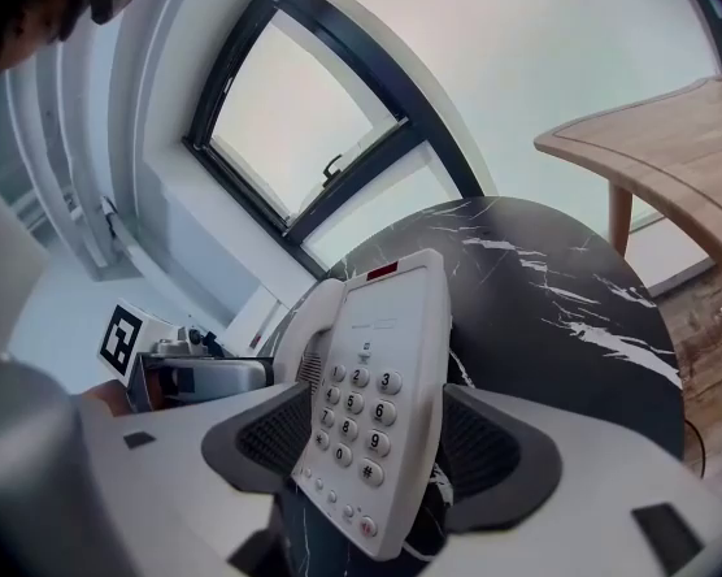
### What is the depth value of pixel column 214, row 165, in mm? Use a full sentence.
The camera sees pixel column 214, row 165 at a depth of 849 mm.

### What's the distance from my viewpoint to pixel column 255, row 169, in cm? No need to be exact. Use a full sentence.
The estimated depth of pixel column 255, row 169 from the camera is 90 cm.

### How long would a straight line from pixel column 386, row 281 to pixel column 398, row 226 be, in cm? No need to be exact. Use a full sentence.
The segment joining pixel column 386, row 281 and pixel column 398, row 226 has a length of 35 cm.

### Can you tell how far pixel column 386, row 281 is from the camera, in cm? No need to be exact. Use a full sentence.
Pixel column 386, row 281 has a depth from the camera of 16 cm.

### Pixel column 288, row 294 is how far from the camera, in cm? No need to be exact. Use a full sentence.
Pixel column 288, row 294 sits 98 cm from the camera.

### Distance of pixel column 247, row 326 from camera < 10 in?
No

